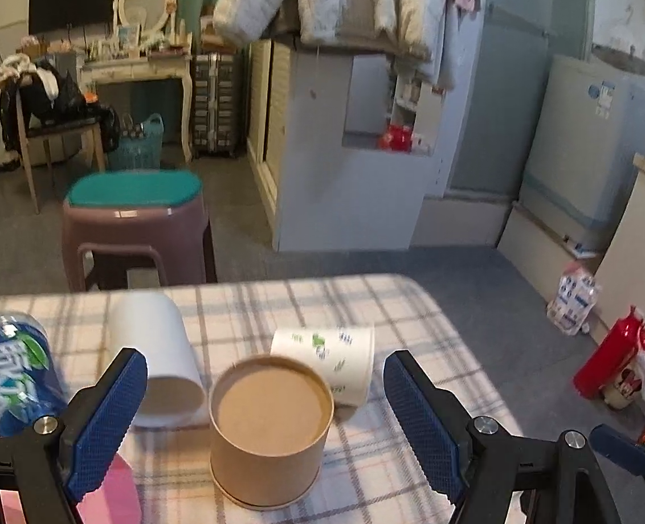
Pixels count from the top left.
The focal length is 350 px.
What distance separates the white cup located at (158,359) from the camera (centimeters)? -> 21.8 cm
What's the camera depth reading for the printed cup located at (328,363) (centimeters)? -> 26.0 cm
delta depth the spot at pixel (209,170) vs the spot at pixel (297,351) (centimeters)? -> 176.4 cm
i need the depth for the pink box located at (106,507)
Give it in centimeters. -> 13.1 cm
What's the camera's distance to the spot at pixel (219,150) (centimeters)? -> 215.9 cm
quick check: the spot at pixel (542,267) or the spot at pixel (427,31) closer to cam? -> the spot at pixel (427,31)
